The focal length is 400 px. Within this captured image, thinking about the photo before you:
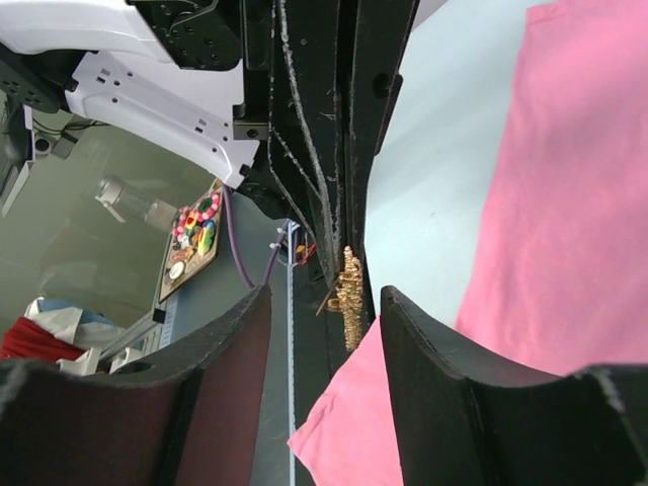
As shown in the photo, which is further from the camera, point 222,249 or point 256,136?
point 222,249

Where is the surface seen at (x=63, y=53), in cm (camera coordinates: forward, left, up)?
(37.7, 25.6, 18.6)

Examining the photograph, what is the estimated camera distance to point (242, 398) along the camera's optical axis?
100mm

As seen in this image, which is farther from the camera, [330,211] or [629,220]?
[629,220]

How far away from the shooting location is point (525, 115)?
1.312ft

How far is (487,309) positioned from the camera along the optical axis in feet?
1.111

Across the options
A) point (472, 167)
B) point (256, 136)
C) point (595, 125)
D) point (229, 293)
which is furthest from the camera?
point (229, 293)

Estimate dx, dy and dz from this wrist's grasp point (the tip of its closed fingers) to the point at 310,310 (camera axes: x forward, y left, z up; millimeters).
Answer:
(356, 22, -65)

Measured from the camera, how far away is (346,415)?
39.3cm

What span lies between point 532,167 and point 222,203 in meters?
0.606

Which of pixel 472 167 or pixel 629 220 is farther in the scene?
pixel 472 167

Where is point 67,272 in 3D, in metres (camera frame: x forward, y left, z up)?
(1.638, 1.091, -0.114)

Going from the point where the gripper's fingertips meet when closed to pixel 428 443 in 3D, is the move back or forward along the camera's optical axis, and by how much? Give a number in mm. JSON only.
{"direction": "back", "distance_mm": 72}

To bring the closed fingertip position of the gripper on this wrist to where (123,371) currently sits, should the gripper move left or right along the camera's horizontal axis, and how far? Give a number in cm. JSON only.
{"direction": "left", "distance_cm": 3.6}

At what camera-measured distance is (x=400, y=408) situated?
108mm

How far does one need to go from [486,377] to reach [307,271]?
485 mm

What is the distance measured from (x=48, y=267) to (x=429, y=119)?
1.693 meters

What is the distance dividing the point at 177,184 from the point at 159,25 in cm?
161.6

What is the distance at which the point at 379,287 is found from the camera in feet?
1.467

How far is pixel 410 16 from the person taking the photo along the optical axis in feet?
0.482

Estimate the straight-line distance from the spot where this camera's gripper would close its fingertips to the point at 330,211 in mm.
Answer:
33

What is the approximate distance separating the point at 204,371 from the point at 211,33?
24.2 centimetres

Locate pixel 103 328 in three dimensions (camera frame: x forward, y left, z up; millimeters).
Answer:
(1551, 888, -327)

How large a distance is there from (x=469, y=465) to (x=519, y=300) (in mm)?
294

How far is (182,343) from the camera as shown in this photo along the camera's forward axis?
90 mm

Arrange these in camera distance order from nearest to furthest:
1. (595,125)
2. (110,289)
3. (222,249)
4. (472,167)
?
(595,125) → (472,167) → (222,249) → (110,289)

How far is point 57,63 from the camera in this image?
0.378 m
